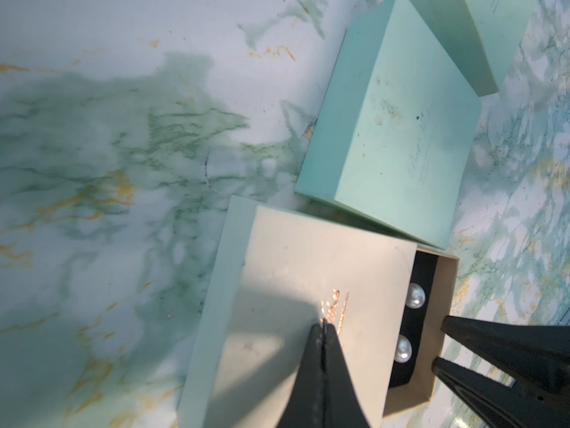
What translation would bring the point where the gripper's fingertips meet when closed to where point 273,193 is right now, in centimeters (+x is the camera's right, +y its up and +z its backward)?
(-1.7, 5.7, -2.3)

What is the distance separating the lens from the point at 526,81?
0.238 metres

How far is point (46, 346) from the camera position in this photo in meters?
0.092

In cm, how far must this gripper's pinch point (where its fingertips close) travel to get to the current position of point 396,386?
9.8

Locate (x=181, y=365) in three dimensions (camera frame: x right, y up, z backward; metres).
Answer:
(-0.043, -0.060, -0.111)

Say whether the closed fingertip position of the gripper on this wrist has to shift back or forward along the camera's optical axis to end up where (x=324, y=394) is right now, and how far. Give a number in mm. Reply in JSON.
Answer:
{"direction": "back", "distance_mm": 29}

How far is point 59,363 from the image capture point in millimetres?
94

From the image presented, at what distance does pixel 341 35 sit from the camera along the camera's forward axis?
126 millimetres

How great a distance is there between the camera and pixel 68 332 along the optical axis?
0.307 ft

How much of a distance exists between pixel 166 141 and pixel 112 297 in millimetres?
58

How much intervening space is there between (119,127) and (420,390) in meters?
0.208

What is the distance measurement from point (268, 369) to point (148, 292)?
54 millimetres

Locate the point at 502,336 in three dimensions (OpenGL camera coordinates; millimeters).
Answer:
(111, -59, -112)

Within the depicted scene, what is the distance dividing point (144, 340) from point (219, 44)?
4.56 inches

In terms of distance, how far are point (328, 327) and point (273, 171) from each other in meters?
0.069

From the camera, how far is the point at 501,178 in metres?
0.233

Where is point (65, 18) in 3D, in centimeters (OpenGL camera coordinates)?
(-6.9, 5.8, -8.3)

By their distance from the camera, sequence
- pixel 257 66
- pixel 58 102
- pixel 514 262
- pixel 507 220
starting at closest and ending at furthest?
pixel 58 102 < pixel 257 66 < pixel 507 220 < pixel 514 262

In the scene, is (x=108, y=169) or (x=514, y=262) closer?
(x=108, y=169)

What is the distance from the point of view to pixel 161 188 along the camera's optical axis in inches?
3.91

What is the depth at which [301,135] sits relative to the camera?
0.400ft

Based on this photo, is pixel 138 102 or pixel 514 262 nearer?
pixel 138 102

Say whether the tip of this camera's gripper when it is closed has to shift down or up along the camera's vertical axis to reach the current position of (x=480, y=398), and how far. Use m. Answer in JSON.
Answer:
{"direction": "down", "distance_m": 0.035}

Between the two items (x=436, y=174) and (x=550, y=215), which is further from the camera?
(x=550, y=215)

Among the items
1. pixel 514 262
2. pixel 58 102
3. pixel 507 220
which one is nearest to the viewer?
pixel 58 102

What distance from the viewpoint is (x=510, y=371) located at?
12.7cm

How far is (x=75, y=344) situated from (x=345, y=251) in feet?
0.335
